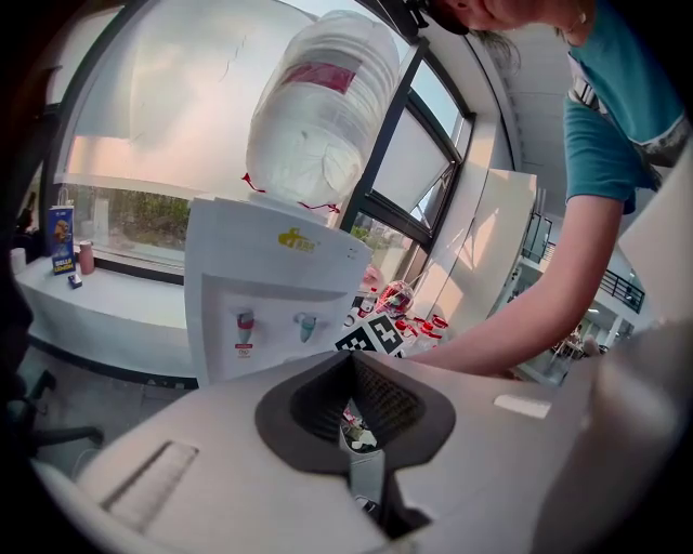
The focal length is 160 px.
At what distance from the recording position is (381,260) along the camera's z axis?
1.440 meters

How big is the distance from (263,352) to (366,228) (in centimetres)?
109.7

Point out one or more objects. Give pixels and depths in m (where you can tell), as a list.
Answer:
- red tap [245,321]: 0.214 m
- blue tap [305,324]: 0.280 m
- upturned jug [326,103]

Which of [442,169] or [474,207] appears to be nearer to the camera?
[474,207]

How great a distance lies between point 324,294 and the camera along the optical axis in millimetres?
291

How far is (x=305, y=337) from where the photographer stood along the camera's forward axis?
0.288m

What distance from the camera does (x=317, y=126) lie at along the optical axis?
19.5cm

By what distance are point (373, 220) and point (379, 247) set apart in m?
0.265

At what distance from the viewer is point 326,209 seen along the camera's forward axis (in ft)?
0.997

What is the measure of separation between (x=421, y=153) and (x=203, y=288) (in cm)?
145.4

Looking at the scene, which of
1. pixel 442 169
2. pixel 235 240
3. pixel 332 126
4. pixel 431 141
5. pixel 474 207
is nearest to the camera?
pixel 235 240

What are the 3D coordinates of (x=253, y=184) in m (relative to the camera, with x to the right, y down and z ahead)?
(-0.172, -0.163, 0.249)

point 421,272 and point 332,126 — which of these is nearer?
point 332,126

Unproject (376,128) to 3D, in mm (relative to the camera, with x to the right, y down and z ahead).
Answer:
(59, -316, 279)

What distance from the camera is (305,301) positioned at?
280 millimetres

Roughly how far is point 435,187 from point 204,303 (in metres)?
1.740

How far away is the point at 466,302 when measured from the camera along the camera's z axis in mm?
1085

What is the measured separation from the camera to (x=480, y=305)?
3.278 feet
